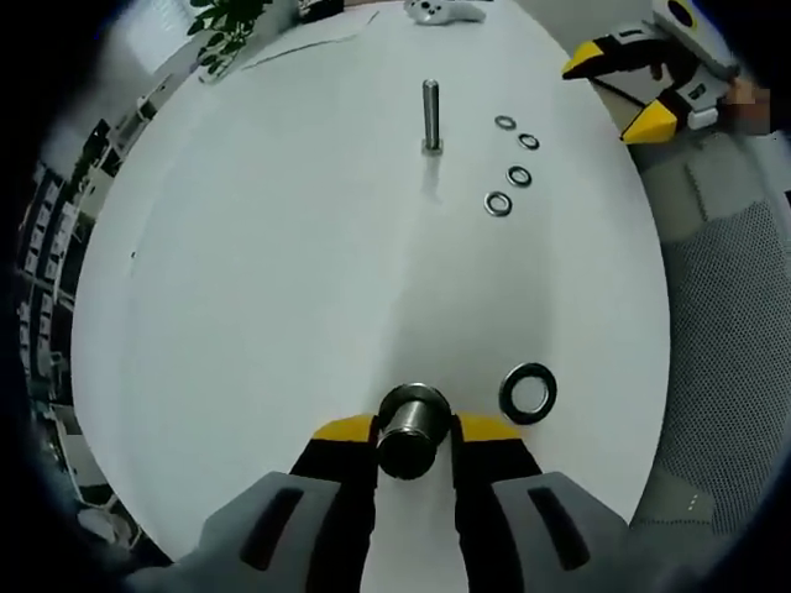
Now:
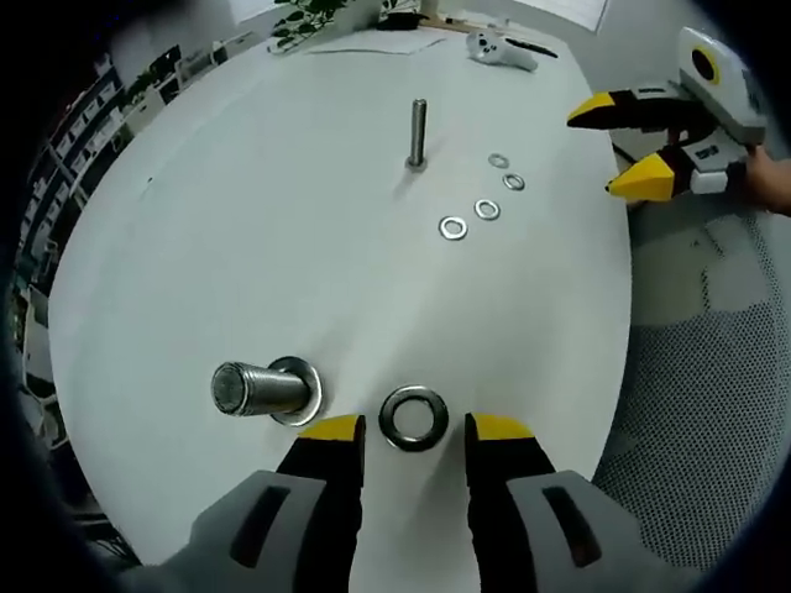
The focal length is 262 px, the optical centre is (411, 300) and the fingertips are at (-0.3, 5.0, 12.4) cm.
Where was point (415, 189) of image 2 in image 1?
[443, 173]
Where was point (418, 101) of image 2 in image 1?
[428, 84]
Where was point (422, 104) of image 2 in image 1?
[433, 86]
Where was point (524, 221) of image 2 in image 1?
[557, 180]
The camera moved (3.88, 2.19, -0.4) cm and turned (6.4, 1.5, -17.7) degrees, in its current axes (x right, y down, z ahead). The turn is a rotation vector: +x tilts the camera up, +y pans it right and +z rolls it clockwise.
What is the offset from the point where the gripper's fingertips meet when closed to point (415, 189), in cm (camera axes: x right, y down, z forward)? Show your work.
Same point in image 1: (443, 173)
Lens distortion: too large to triangulate
Depth: about 18.0 cm
Right of the camera: about 0.3 cm
Down from the camera: about -8.1 cm
Offset = (right, down, depth) - fingertips = (0.3, -8.1, 18.0) - (-0.3, 5.0, 12.4) = (0.6, -13.1, 5.6) cm
Between the fingers? no
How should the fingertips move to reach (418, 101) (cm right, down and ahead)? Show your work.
Same point in image 1: (428, 84)
Lens distortion: too large to triangulate
Depth: about 13.2 cm
Right of the camera: about 0.4 cm
Down from the camera: about -12.7 cm
Offset = (right, down, depth) - fingertips = (0.4, -12.7, 13.2) - (-0.3, 5.0, 12.4) = (0.7, -17.7, 0.8) cm
Between the fingers? no
